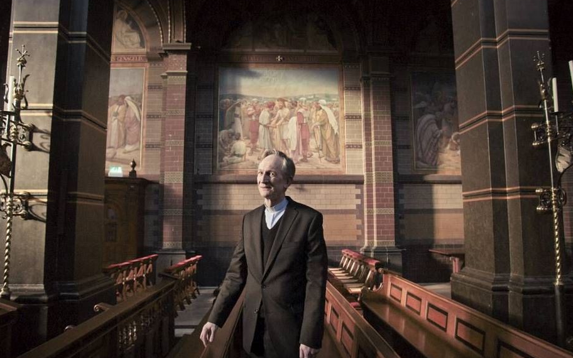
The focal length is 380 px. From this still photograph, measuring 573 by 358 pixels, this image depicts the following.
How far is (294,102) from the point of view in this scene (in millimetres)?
10447

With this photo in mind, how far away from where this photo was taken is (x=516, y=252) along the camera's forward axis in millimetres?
3674

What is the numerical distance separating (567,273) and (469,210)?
1.04m

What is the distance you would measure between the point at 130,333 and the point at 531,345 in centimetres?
323

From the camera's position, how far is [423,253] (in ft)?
33.1

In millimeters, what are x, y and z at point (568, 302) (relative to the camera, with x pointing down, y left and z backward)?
(1155, -2637, -3571)

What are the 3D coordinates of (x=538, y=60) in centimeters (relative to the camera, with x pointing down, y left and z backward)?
(-117, -248, -377)

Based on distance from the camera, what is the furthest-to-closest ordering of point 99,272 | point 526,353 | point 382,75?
point 382,75
point 99,272
point 526,353

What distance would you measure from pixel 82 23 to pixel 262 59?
677 cm

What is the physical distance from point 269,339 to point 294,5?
1043 cm

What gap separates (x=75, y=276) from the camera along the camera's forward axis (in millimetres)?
3868

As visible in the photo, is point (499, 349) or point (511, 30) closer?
point (499, 349)

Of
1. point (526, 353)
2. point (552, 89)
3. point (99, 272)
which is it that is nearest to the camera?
point (526, 353)

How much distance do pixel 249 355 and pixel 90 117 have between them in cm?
332

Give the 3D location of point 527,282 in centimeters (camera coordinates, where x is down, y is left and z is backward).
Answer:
(96, -223, -353)

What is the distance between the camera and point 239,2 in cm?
1053

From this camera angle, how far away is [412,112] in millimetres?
10615

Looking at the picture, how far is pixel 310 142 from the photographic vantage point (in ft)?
33.9

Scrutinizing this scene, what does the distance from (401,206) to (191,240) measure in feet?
18.3

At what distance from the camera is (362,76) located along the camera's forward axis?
10390 mm

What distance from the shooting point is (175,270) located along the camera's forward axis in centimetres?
661

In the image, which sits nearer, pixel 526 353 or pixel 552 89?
pixel 526 353

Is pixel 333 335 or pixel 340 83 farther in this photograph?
pixel 340 83
